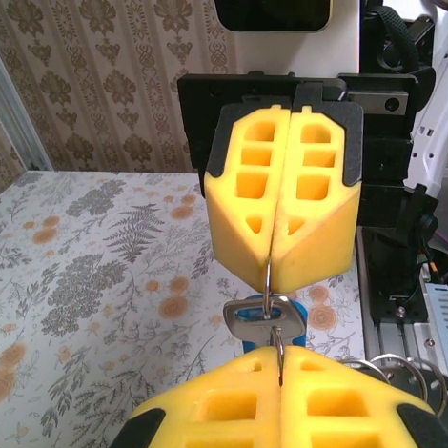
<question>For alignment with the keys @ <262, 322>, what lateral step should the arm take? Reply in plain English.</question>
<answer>Taken left-right from the claw, the keys @ <262, 322> is located 0.5 centimetres to the left.</answer>
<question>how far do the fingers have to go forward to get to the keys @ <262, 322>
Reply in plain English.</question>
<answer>Along where the gripper points, the separation between its tips and the keys @ <262, 322> is 2.1 centimetres.</answer>
